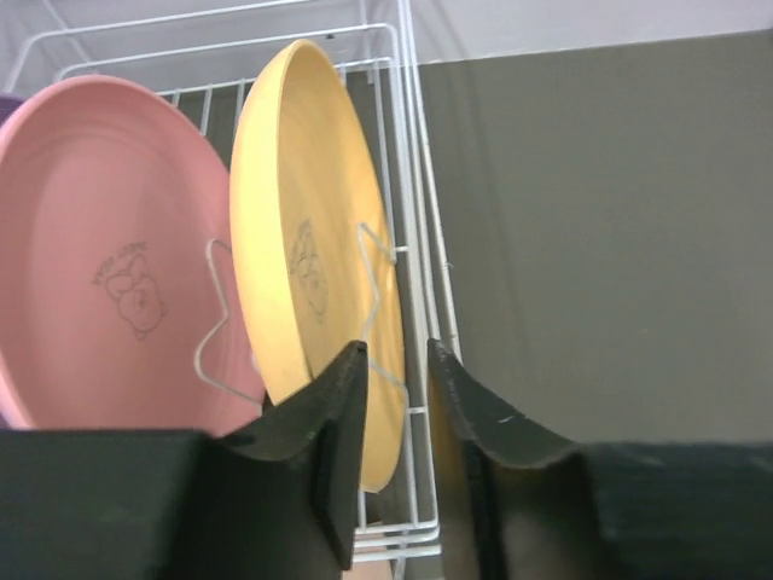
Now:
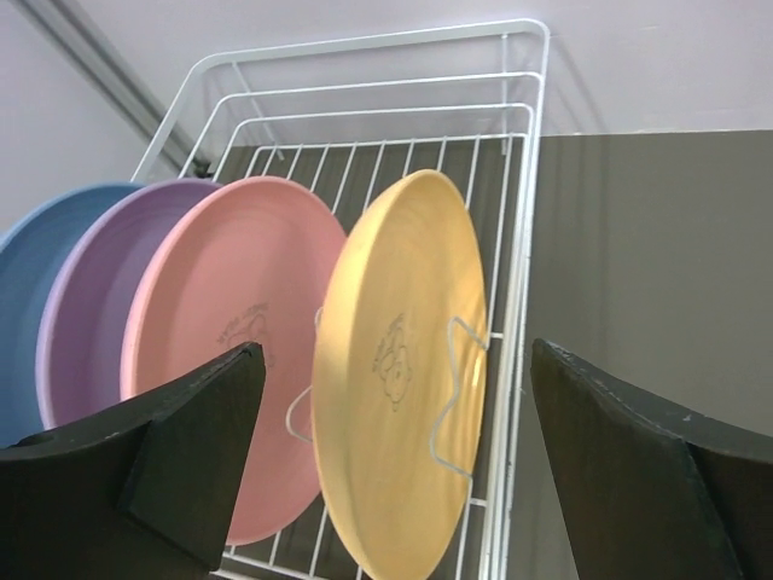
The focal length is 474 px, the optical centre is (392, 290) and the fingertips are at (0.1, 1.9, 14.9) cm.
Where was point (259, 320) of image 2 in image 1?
[138, 261]
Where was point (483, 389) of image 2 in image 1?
[398, 303]
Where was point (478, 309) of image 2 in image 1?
[381, 221]
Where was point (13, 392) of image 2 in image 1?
out of view
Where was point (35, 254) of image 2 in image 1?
out of view
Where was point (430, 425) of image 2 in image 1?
[357, 336]
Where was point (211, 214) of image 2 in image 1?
[44, 126]
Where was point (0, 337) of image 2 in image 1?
out of view
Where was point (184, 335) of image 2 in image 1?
[47, 278]
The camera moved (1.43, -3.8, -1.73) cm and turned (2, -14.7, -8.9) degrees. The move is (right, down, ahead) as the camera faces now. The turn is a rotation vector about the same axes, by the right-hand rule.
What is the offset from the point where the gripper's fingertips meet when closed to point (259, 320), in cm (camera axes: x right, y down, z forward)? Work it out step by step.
Same point in image 1: (138, 261)
Lens distortion: small
With the camera's turn undone = (138, 261) rotated by (-2, 14.7, 8.9) degrees = (284, 253)
Shift in y = 253 − 320 = -67 px
Pixels from centre = 253 − 290 = -37 px
Depth = (focal length × move down − pixels from centre × move ahead) ÷ shift = (474 × (-3.8) − (-37) × (-1.73)) ÷ (-67) = (-1801.2 − 64.01) ÷ (-67) = -1865.21 ÷ (-67) = 27.8 cm
Right of the camera = (x − centre x) × depth ÷ focal length = (259 − 392) × 27.8 ÷ 474 = -7.8 cm
Down from the camera = (y − centre y) × depth ÷ focal length = (320 − 290) × 27.8 ÷ 474 = 1.8 cm
Offset = (right, down, depth) − fingertips = (-7.8, 1.8, 27.8) − (0.1, 1.9, 14.9) = (-7.9, -0.1, 12.9) cm
If I closed now, would that point be between the fingertips? no
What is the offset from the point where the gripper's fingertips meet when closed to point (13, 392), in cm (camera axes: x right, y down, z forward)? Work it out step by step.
Same point in image 1: out of view, so can't triangulate
Depth ≈ 23.3 cm
Right of the camera ≈ -18.9 cm
Down from the camera ≈ 5.1 cm
Offset = (right, down, depth) − fingertips = (-18.9, 5.1, 23.3) − (0.1, 1.9, 14.9) = (-19.0, 3.2, 8.4) cm
If I closed now, would that point be between the fingertips? no
